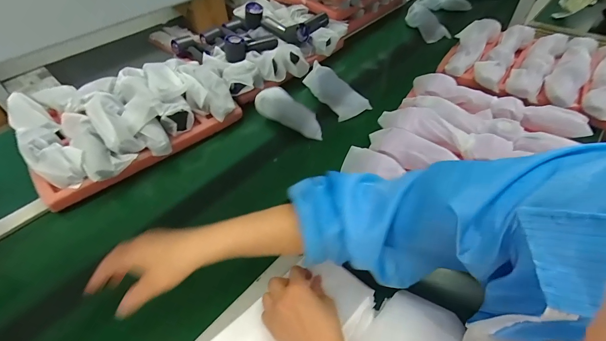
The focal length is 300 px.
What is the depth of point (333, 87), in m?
0.747
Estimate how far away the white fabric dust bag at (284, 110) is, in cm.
71.5
